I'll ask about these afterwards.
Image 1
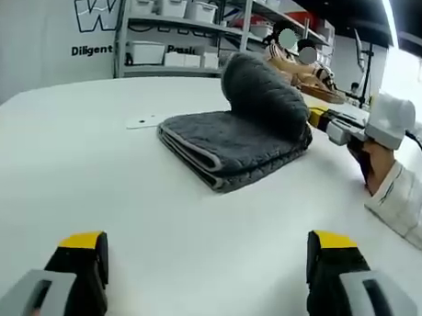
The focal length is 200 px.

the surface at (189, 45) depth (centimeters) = 246.1
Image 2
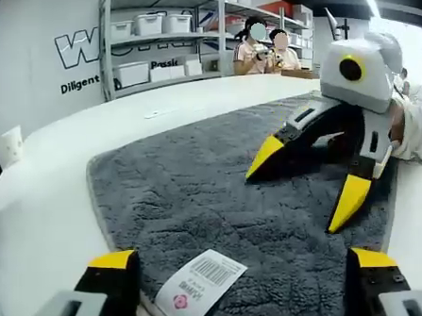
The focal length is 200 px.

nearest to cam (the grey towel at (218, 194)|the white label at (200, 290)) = white label
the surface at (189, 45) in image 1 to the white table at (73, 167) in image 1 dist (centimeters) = 280.8
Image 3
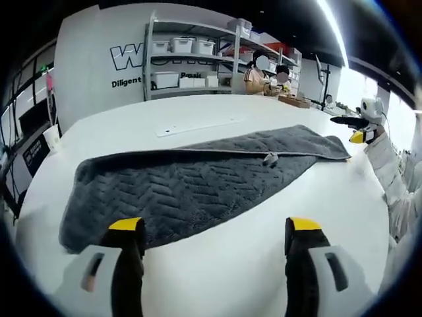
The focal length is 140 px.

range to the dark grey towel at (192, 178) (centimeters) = 19.0
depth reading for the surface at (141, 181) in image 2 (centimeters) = 20.2
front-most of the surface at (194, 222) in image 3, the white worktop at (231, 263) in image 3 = white worktop at (231, 263) in image 3
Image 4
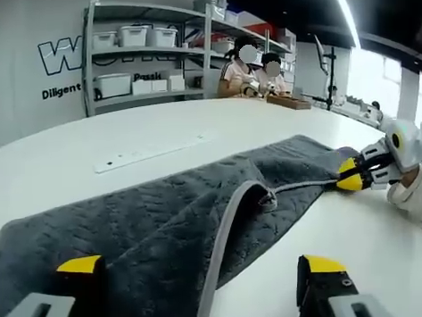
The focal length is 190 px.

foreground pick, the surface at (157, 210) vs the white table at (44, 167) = surface at (157, 210)
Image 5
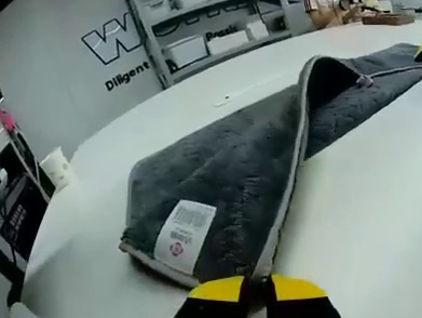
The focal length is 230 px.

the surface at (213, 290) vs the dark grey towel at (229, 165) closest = surface at (213, 290)
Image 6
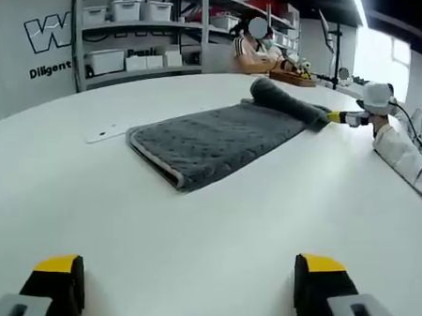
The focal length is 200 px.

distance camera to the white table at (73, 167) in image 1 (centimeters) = 18.6
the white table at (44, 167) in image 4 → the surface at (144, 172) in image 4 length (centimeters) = 25.4
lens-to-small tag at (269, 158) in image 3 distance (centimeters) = 23.2
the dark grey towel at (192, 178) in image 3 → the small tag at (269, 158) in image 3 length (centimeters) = 13.7
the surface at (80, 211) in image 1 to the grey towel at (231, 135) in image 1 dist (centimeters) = 19.6
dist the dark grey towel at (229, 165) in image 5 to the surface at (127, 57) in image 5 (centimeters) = 258.3
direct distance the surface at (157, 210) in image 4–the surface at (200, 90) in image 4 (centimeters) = 240.8
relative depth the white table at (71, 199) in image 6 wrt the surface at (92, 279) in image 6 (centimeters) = 6.5
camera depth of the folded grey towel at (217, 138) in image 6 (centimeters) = 27.7
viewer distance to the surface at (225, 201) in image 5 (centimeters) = 17.6
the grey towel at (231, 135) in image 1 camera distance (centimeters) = 24.9
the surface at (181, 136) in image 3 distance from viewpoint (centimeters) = 33.3
